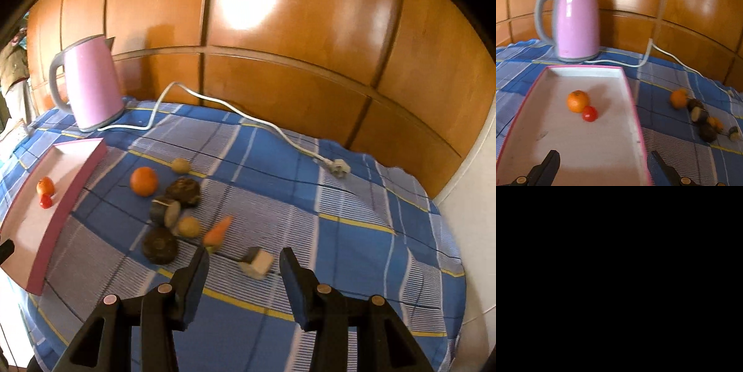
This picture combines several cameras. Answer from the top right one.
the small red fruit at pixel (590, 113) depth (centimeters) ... 21.5
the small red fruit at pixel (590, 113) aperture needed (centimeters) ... 2.5
